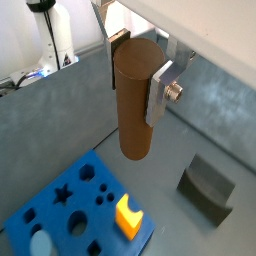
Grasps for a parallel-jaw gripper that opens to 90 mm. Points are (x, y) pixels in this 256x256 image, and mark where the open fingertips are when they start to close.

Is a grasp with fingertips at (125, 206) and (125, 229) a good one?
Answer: No

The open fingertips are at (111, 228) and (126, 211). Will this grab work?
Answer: No

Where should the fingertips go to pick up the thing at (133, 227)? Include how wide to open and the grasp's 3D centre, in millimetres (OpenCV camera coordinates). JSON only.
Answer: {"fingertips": [[117, 232], [136, 210]], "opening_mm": 54, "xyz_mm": [5, 143, 324]}

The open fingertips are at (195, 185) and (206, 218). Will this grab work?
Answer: Yes

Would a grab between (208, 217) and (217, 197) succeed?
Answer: Yes

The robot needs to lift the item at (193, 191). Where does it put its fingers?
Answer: [[186, 199], [200, 184]]

